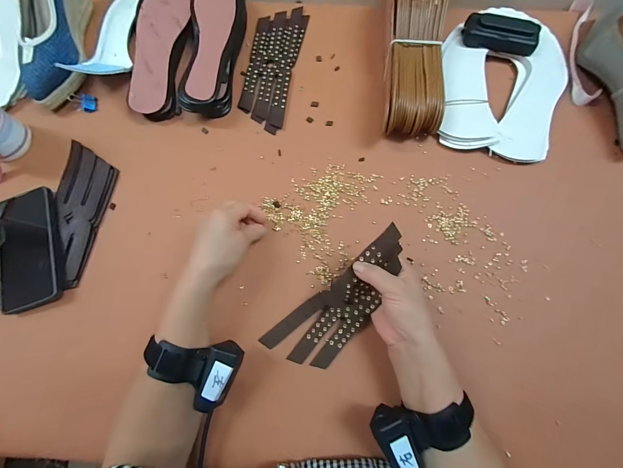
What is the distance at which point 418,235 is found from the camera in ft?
1.335

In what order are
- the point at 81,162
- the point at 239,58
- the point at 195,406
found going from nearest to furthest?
the point at 195,406
the point at 81,162
the point at 239,58

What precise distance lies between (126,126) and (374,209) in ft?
1.290

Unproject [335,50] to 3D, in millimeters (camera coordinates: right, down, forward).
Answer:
(39, -298, 480)

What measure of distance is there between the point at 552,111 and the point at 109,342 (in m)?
0.776

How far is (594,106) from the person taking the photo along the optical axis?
0.442 metres

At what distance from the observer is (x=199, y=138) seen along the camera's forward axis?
442 mm

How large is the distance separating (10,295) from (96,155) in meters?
0.212

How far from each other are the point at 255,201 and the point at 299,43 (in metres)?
0.276

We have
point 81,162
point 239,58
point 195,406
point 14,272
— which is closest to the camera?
point 195,406

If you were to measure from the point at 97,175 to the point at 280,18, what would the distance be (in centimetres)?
37.9

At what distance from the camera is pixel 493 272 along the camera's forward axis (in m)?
0.390

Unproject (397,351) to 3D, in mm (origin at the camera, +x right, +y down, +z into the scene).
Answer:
(92, 126, 317)

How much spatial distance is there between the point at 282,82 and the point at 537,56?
1.270 ft

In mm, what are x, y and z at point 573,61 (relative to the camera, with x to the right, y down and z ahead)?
(408, -269, 461)

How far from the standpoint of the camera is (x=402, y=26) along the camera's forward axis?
0.408m

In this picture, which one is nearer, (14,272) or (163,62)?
(14,272)

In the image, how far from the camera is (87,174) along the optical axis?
0.426 meters

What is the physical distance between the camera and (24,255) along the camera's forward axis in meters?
0.386

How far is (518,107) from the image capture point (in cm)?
43.1

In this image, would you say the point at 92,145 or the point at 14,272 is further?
the point at 92,145

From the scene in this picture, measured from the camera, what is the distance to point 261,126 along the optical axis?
448mm

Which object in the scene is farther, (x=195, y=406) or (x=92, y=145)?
(x=92, y=145)
